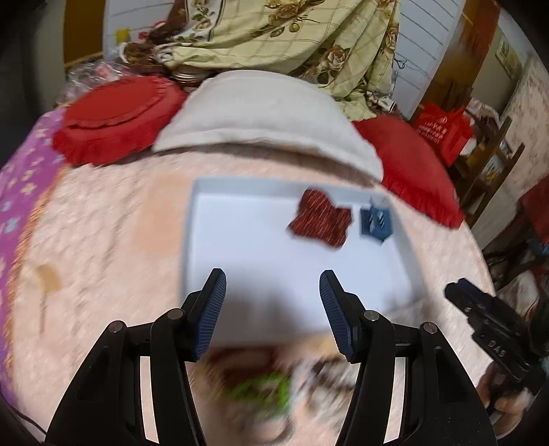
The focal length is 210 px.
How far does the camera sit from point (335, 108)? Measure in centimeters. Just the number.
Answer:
37.0
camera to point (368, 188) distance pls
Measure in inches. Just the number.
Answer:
15.9
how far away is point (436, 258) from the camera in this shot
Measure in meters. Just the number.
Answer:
0.341
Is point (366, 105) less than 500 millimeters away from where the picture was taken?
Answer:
no
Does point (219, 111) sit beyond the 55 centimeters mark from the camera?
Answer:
no
